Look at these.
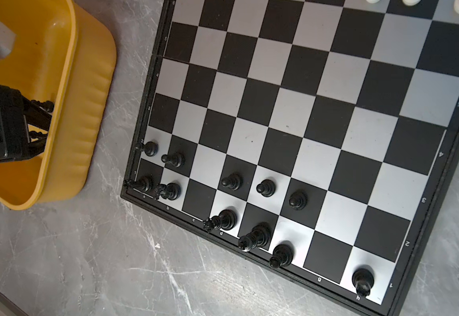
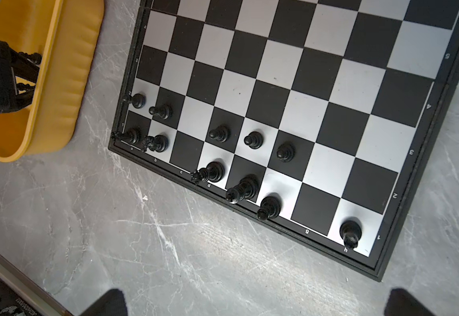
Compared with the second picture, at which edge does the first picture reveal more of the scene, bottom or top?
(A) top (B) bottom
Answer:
A
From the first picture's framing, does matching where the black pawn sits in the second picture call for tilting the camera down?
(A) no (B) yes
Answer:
B
